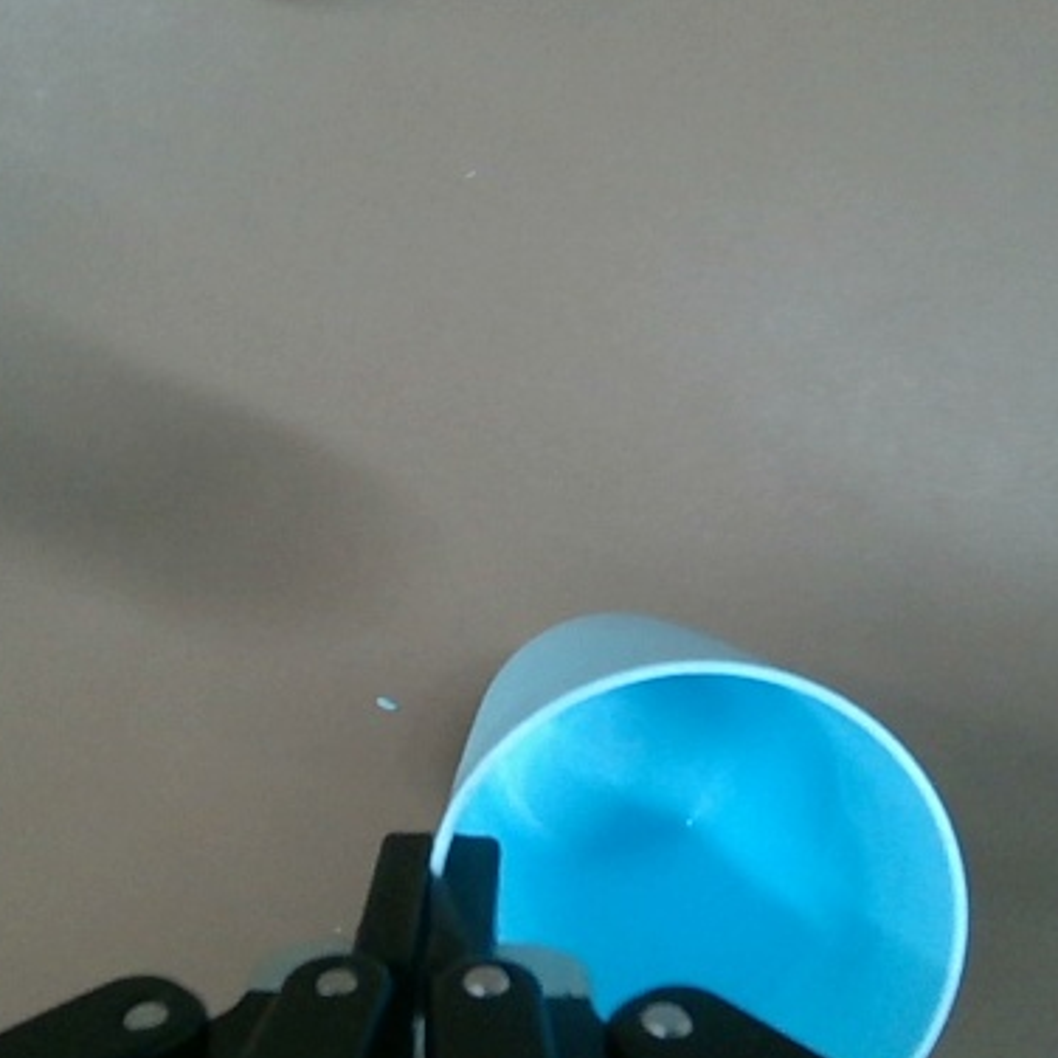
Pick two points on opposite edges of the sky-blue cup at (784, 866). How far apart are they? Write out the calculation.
Actual span: about 7.2 cm
Opposite edges: (465, 760), (966, 927)
Apparent span = sqrt((966 - 465)^2 + (927 - 760)^2) = 528 px
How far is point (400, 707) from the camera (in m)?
0.409
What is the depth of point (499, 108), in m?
0.367
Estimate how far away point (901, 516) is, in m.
0.407
